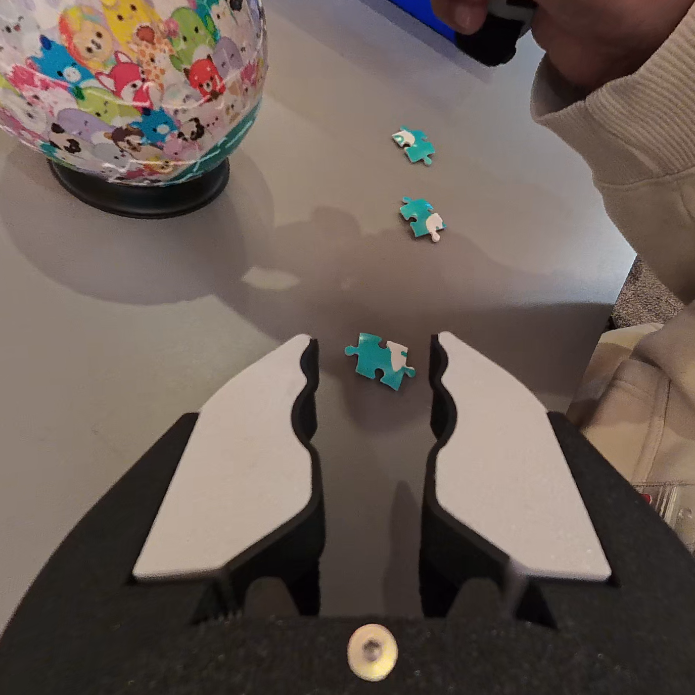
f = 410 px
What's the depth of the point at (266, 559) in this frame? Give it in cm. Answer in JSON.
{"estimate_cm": 6.5}
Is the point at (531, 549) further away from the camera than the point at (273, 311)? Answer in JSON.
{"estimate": false}
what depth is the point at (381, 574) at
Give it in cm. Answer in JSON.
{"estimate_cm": 17.2}
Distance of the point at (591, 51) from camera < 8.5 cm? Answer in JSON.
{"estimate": false}
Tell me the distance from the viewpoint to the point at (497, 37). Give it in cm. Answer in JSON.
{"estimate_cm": 18.9}
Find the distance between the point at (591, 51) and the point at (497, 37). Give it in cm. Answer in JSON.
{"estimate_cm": 4.3}
